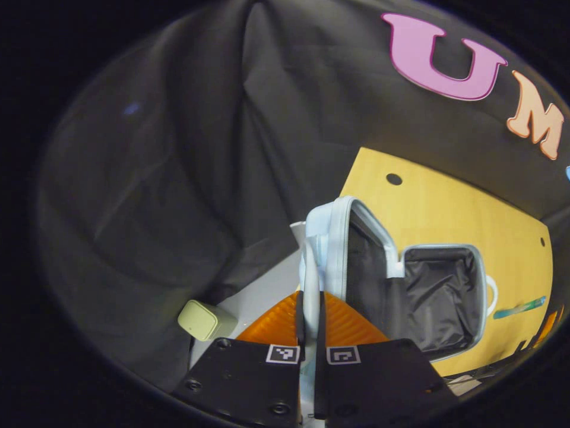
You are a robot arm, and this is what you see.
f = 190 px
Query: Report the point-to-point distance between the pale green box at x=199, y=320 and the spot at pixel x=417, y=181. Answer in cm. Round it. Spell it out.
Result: ninety-four centimetres
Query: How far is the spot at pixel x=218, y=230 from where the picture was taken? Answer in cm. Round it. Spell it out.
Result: sixty-five centimetres
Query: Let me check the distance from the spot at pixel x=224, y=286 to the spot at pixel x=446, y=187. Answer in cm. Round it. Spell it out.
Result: one hundred centimetres
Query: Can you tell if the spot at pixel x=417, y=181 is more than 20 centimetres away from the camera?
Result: yes
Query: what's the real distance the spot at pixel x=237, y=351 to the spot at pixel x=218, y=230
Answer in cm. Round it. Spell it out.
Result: sixty-three centimetres
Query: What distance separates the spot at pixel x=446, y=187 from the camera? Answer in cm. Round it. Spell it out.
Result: thirty-six centimetres
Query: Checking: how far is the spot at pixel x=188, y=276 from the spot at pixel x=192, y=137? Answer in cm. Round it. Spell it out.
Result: fifty centimetres
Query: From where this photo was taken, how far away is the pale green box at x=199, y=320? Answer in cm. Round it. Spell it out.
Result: sixty-one centimetres
